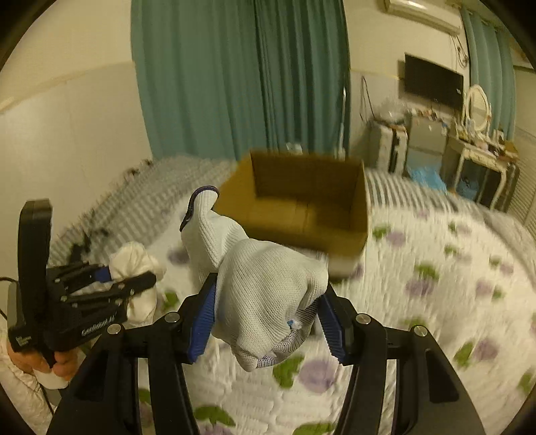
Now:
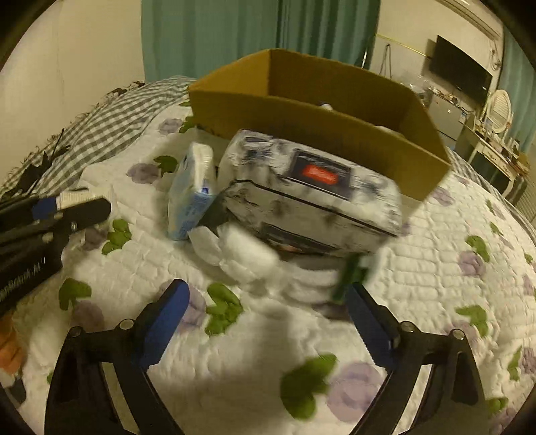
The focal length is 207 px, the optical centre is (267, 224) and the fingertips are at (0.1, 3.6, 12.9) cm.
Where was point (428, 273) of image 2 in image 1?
[378, 301]
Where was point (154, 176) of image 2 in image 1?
[186, 259]
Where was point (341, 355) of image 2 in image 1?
[308, 353]
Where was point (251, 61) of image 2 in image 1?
[240, 170]
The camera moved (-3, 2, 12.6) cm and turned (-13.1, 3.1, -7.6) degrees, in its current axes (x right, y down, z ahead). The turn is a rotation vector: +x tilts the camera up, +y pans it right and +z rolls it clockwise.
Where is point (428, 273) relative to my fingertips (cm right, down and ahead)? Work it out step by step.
Same point in image 1: (378, 301)
Lens distortion: too large to triangulate
Depth by eye ≈ 15.7 cm
Right of the camera ≈ 16.3 cm
Down from the camera ≈ 4.9 cm
From the fingertips = (right, down, depth) − fingertips = (16.3, 4.9, 15.7) − (0.1, 3.6, 12.9) = (16.2, 1.3, 2.8) cm
Would closing now pinch that exact spot? no
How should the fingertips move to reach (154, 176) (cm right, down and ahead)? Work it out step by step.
Same point in image 1: (186, 259)
Lens distortion: too large to triangulate
Depth by eye ≈ 21.4 cm
Right of the camera ≈ -13.4 cm
Down from the camera ≈ -5.7 cm
From the fingertips = (right, down, depth) − fingertips = (-13.4, -5.7, 21.4) − (0.1, 3.6, 12.9) = (-13.5, -9.3, 8.5) cm
Would closing now pinch that exact spot? no
